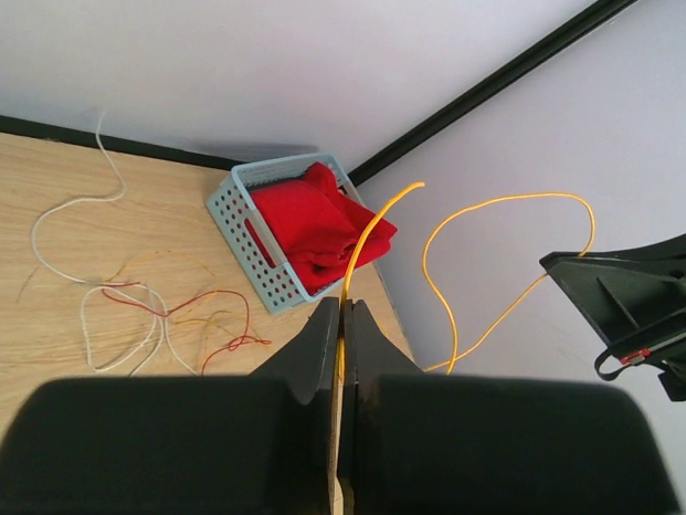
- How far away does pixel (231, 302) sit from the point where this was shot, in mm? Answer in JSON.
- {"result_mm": 577}
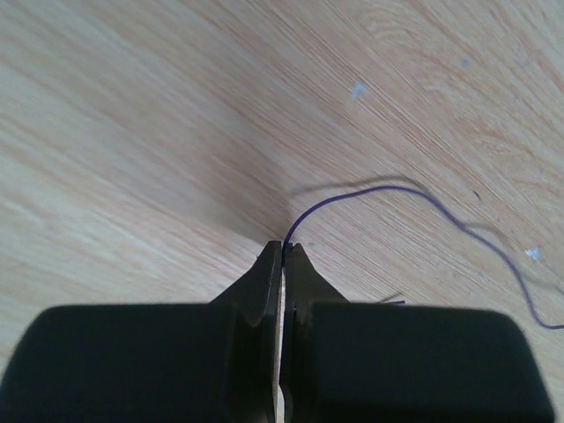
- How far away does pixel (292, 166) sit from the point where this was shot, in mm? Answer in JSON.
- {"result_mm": 141}
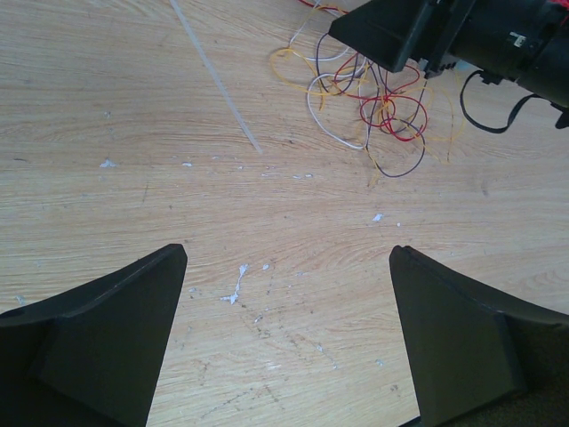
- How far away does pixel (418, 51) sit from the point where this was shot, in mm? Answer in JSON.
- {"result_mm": 282}
